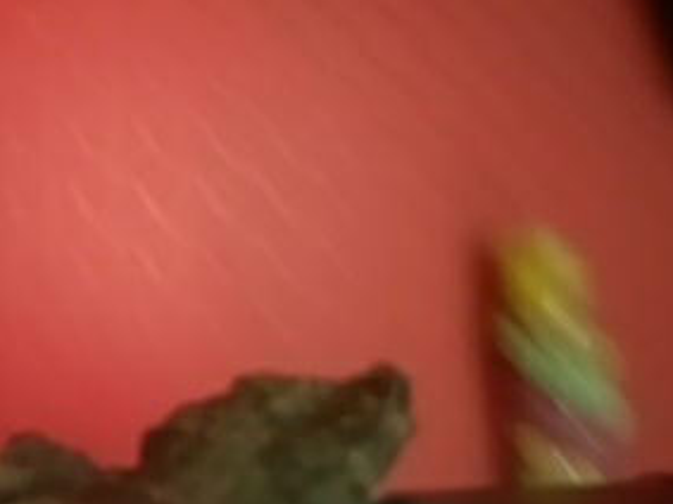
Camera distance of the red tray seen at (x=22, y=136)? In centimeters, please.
Somewhere near 13.3 cm.
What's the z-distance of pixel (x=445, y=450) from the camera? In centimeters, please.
Maybe 16.1 cm.
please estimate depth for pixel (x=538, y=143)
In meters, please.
About 0.171 m from the camera.
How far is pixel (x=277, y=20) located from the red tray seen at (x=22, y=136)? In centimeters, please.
Straight line: 5.2 cm.
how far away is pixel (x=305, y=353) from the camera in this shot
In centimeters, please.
15.1 cm or so.
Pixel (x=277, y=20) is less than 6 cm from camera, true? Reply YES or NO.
NO.
